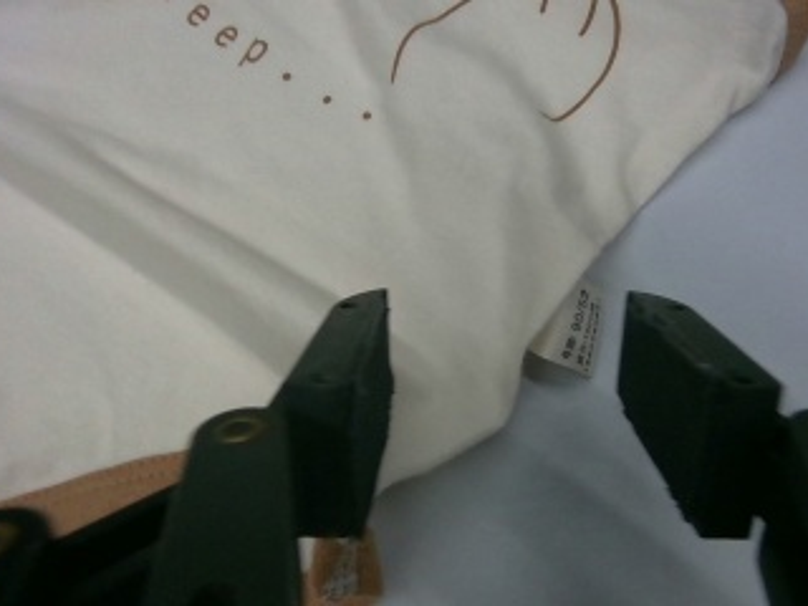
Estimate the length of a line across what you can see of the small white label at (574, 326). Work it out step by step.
Real span ≈ 2.2 cm
Opposite edges: (559, 364), (592, 282)
Span in the image = √((592 - 559)² + (364 - 282)²) = 88 px
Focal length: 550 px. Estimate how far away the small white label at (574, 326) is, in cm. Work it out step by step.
Depth = focal length · real span / span in the image = 550 · 2.2 / 88 = 13.8 cm
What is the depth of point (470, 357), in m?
0.128
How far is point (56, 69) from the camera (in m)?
0.173
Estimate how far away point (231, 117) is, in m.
0.160
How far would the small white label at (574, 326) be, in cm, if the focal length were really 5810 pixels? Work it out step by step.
Depth = focal length · real span / span in the image = 5810 · 2.2 / 88 = 145.3 cm
